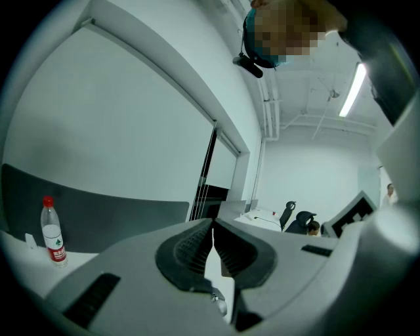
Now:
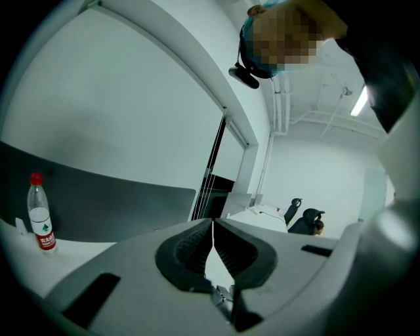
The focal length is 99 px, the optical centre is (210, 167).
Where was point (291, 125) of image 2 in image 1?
[281, 130]
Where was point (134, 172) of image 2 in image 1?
[132, 188]
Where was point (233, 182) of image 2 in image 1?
[227, 190]
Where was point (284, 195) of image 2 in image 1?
[279, 198]
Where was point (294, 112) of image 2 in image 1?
[284, 117]
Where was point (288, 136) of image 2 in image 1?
[279, 141]
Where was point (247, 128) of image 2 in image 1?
[238, 138]
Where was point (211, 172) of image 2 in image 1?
[205, 182]
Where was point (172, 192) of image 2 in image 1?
[167, 206]
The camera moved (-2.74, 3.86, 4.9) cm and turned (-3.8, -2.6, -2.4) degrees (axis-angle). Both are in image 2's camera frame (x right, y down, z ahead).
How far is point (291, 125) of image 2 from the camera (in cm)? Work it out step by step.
Match in image 1: (281, 130)
Lens distortion: too large to triangulate
Depth ≈ 222.4 cm
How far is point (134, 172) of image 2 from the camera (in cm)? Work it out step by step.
Match in image 1: (132, 188)
Lens distortion: too large to triangulate
Depth ≈ 40.4 cm
